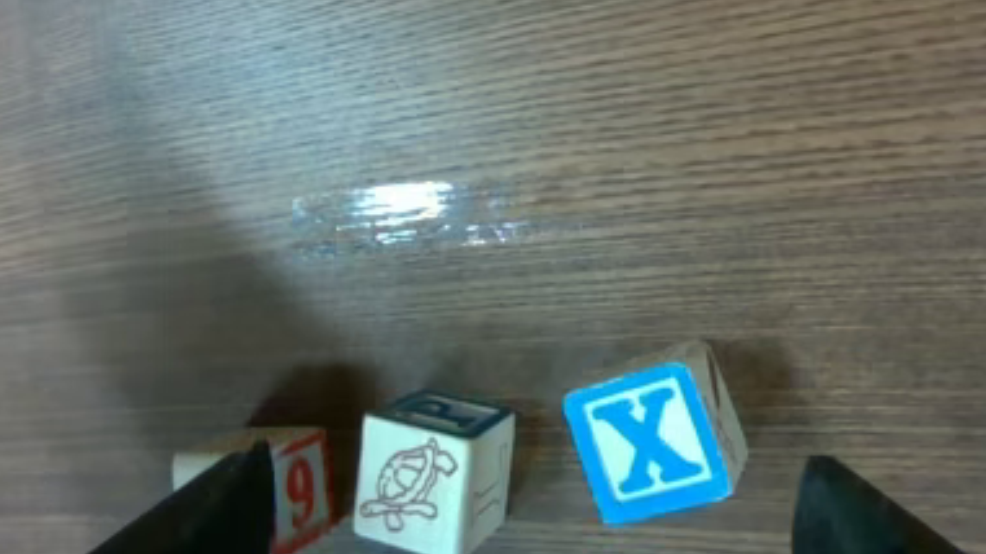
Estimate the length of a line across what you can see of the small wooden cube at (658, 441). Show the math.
Actual span ≈ 3.1 cm
Opposite edges: (633, 363), (681, 508)
Span in the image = √((681 − 633)² + (508 − 363)²) = 153 px
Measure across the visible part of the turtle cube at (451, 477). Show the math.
Actual span ≈ 3.7 cm
Opposite edges: (361, 466), (508, 484)
Span in the image = √((508 − 361)² + (484 − 466)²) = 148 px
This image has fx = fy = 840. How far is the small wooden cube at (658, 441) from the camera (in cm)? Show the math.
Distance = focal length × actual span ÷ span in the image = 840 × 3.1 ÷ 153 = 17.0 cm
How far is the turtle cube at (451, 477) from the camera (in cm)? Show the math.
Distance = focal length × actual span ÷ span in the image = 840 × 3.7 ÷ 148 = 21.0 cm
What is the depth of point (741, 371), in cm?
20.0
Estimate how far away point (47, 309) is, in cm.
28.3
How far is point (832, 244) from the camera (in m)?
0.193
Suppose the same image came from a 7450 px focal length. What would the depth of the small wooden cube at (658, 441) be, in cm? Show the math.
Distance = focal length × actual span ÷ span in the image = 7450 × 3.1 ÷ 153 = 150.9 cm
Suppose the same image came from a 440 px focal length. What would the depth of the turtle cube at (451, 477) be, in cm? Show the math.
Distance = focal length × actual span ÷ span in the image = 440 × 3.7 ÷ 148 = 11.0 cm
